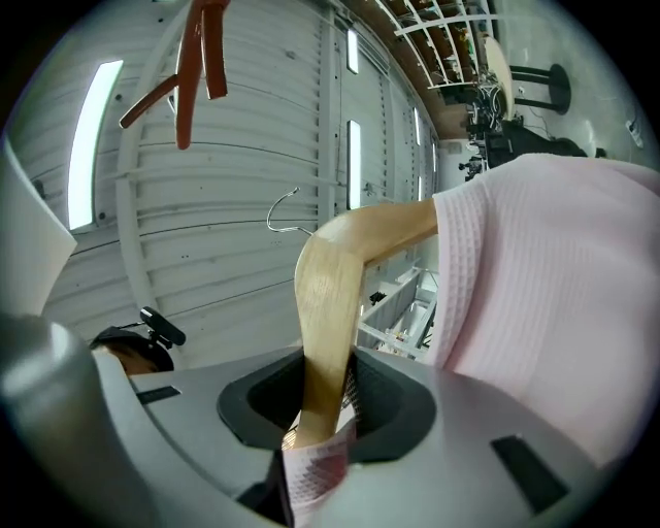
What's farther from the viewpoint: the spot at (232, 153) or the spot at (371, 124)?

The spot at (371, 124) is deeper.

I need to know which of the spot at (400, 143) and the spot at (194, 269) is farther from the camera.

Probably the spot at (400, 143).

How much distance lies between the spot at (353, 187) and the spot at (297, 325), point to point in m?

2.02 m or so.

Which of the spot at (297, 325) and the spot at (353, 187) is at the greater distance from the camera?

The spot at (297, 325).

